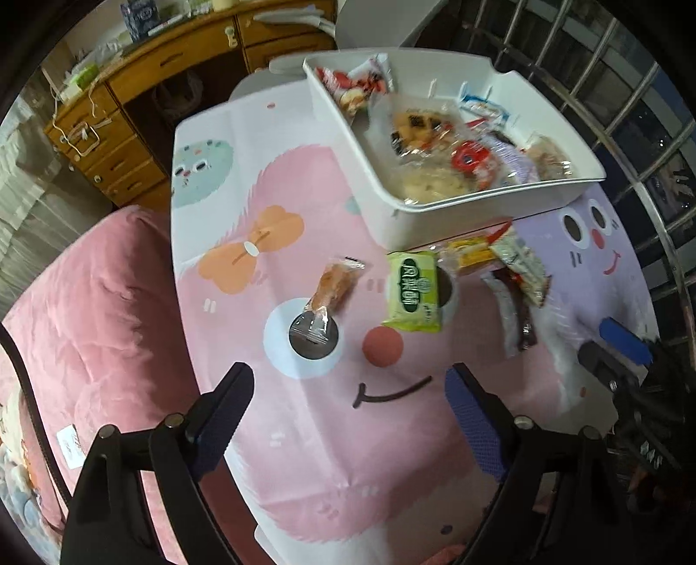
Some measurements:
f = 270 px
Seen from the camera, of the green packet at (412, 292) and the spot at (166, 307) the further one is the spot at (166, 307).
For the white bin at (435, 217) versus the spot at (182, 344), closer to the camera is the white bin at (435, 217).
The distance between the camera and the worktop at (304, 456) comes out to 8in.
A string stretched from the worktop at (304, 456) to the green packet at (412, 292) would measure 6in.
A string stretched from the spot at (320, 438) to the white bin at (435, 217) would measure 8in.
